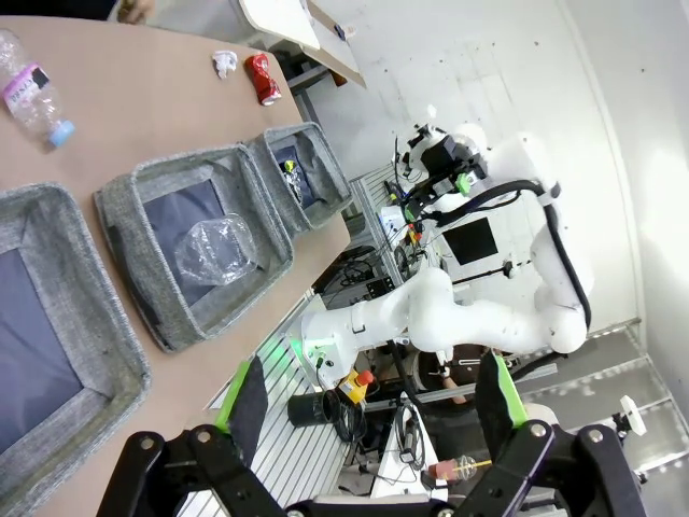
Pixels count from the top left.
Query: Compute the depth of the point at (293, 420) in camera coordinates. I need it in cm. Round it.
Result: The camera sees the point at (293, 420) at a depth of 87 centimetres.
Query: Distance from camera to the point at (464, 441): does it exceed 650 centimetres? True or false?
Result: false
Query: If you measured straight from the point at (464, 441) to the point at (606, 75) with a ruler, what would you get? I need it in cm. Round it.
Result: As the crow flies, the point at (464, 441) to the point at (606, 75) is 316 centimetres.
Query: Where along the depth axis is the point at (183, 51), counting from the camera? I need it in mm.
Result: From where the picture was taken, the point at (183, 51) is about 625 millimetres away.
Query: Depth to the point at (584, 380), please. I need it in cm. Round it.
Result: In camera coordinates, the point at (584, 380) has a depth of 290 centimetres.
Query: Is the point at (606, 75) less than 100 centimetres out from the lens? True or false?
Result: false
